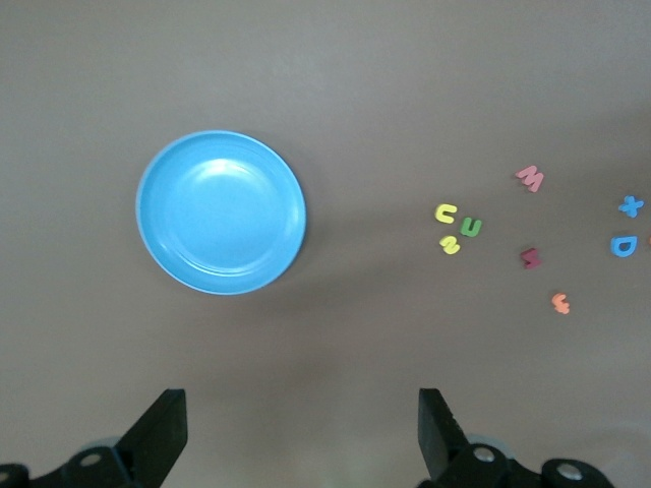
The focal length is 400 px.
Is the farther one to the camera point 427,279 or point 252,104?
point 427,279

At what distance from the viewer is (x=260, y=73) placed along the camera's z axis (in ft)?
1.494

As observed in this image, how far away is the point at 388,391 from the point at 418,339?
9.2 cm

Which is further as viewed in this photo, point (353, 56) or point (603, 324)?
point (603, 324)

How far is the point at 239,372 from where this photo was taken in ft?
1.796

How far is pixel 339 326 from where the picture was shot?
1.778ft

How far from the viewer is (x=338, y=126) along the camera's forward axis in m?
0.476

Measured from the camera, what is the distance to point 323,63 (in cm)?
45.7

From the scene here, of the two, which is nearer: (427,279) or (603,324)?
(427,279)

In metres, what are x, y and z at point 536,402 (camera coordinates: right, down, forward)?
(0.318, 0.235, 0.597)

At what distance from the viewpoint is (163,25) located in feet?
1.428

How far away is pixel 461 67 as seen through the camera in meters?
0.469

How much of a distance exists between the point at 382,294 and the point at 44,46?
1.615 ft

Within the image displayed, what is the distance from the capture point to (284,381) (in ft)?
1.823

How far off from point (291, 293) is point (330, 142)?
200mm

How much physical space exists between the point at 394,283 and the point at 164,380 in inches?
13.53

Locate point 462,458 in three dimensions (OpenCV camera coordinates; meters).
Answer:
(0.036, 0.056, 0.105)
